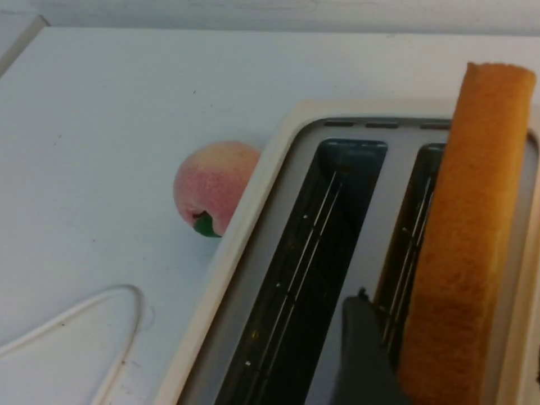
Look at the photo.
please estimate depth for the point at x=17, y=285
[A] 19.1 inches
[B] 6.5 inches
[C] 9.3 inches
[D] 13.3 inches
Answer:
A
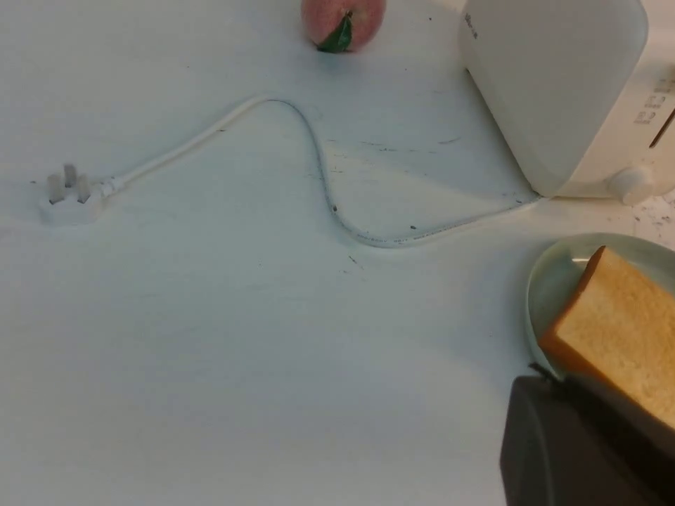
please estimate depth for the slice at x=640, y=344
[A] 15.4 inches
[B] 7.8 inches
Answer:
A
